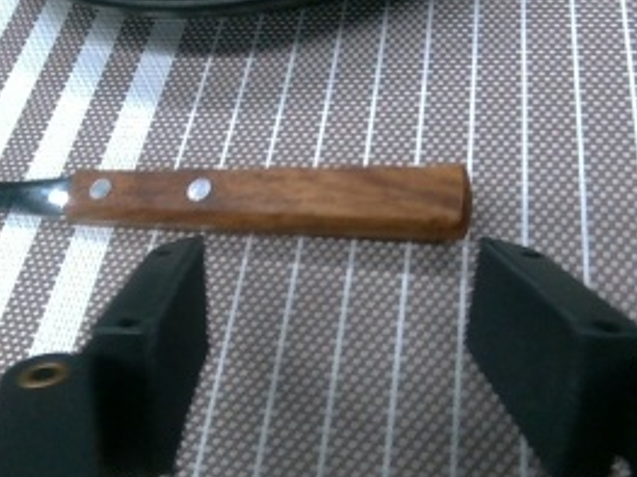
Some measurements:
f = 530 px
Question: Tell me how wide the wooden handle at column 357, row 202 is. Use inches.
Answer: 0.6 inches

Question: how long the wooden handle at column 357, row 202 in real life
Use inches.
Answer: 3.9 inches

